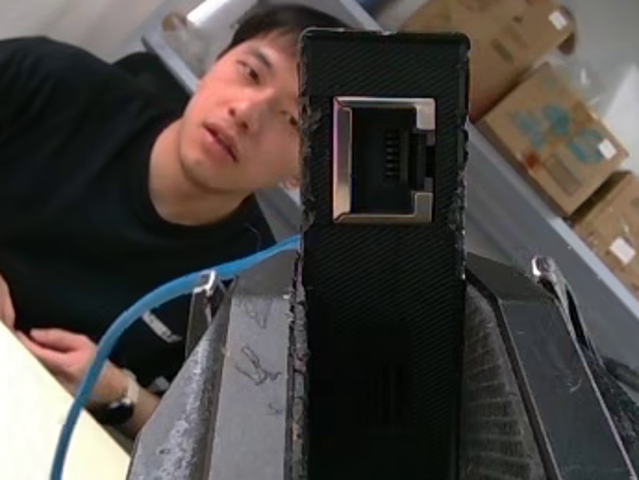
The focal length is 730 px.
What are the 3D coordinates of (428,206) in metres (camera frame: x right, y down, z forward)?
(0.013, -0.004, 0.089)

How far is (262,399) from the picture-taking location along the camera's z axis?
0.067m

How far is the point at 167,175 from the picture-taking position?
0.872m

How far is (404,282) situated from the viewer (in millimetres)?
89

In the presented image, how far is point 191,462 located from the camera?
0.208ft

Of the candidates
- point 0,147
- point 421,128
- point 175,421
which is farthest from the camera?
point 0,147

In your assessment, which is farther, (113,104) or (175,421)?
(113,104)

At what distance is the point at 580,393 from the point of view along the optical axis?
0.225ft

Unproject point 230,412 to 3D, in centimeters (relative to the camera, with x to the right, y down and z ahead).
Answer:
(-0.8, 1.6, 6.6)

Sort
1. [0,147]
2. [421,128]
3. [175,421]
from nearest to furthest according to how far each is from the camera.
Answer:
1. [175,421]
2. [421,128]
3. [0,147]

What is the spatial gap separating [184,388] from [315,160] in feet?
0.108

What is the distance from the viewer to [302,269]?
0.089 metres

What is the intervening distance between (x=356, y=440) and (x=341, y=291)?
18mm

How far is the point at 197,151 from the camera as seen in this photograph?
0.838 m

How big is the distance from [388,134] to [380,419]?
35mm

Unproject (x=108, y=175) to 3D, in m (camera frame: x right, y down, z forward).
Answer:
(-0.255, -0.078, 0.877)

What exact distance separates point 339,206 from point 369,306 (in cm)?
1.3

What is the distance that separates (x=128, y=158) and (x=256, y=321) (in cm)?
84.5

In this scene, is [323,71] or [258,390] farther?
[323,71]

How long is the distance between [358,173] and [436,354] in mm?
24

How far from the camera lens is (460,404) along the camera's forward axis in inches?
3.57

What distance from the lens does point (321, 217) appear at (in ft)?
0.292
